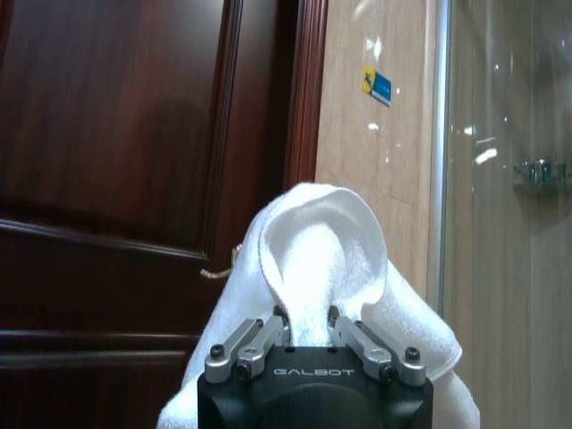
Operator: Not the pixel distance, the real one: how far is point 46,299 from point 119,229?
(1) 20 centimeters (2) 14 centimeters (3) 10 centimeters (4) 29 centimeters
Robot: 2
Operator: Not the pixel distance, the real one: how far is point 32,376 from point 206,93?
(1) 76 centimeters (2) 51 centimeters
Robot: 2
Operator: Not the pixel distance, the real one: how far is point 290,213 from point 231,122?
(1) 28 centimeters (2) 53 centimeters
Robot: 2
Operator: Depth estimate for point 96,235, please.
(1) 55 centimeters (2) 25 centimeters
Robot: 1
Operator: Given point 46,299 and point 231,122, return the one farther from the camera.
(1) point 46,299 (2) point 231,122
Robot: 2
